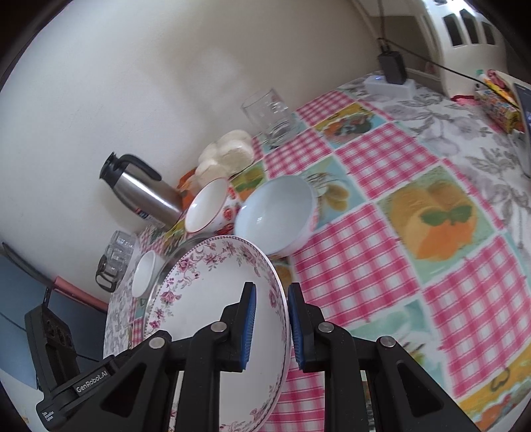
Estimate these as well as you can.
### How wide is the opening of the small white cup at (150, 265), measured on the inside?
107 millimeters

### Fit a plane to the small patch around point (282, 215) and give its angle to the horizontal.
11°

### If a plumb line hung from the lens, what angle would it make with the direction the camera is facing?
50°

